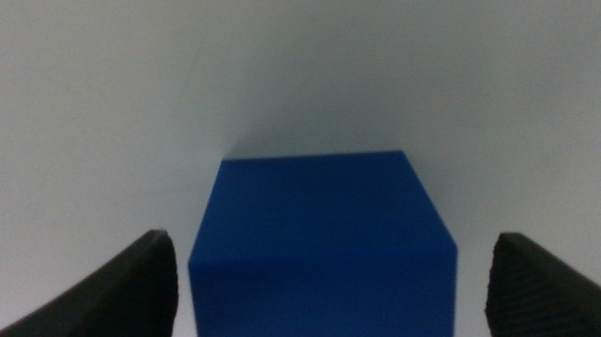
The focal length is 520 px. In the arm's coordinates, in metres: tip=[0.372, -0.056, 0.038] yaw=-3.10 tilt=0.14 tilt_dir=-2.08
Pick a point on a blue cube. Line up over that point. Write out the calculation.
Blue cube: pixel (323, 257)
Spot straight below the gripper: (331, 273)
Error right in the image ≈ -0.003 m
Error up in the image ≈ 0.015 m
Image right, in the arm's axes = (cos(yaw), sin(yaw)) = (cos(-3.10), sin(-3.10)) = (-0.999, -0.042)
Image up, in the arm's axes = (-sin(yaw), cos(yaw)) = (0.042, -0.999)
Move = error right × image right + error up × image up = -0.003 × (-0.999, -0.042) + 0.015 × (0.042, -0.999) = (0.004, -0.015) m
New position = tip + move = (0.372, -0.056) + (0.004, -0.015) = (0.376, -0.071) m
Distance to move = √(0.004² + (-0.015)²) = 0.016 m
Lined up to begin with (within 0.02 m)? 0.016 < 0.02, so yes
